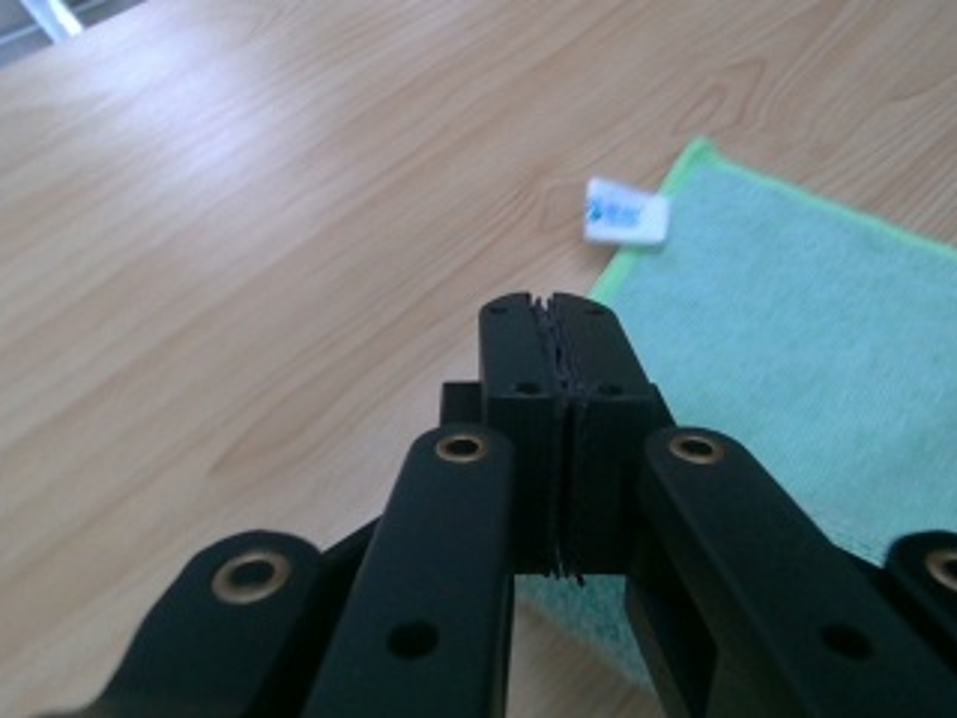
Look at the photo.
<question>What's the distance from my viewpoint to the white tag @ 629,213 (mm)?</question>
<answer>approx. 219 mm</answer>
<question>What's the distance from my viewpoint to the towel @ 910,369 (mm)?</question>
<answer>approx. 191 mm</answer>
<question>open gripper how much for the white tag @ 629,213 (mm)?</question>
<answer>approx. 27 mm</answer>
